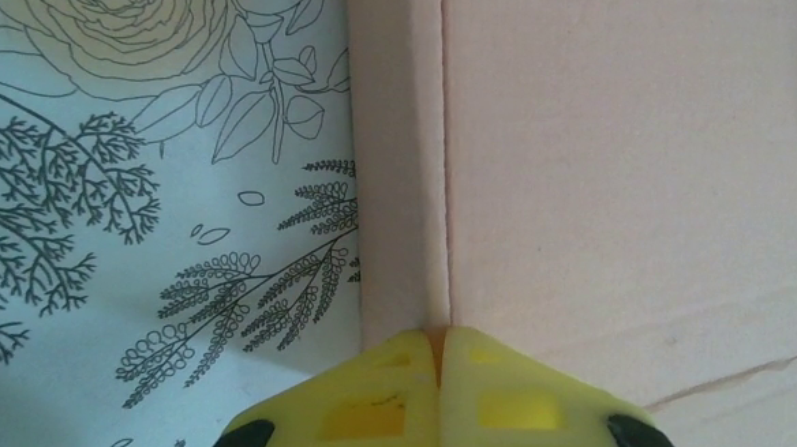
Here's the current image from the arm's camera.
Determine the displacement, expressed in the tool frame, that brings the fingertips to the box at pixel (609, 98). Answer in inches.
1.5 to the right, 1.3 up and 1.7 forward
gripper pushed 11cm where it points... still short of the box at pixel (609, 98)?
No.
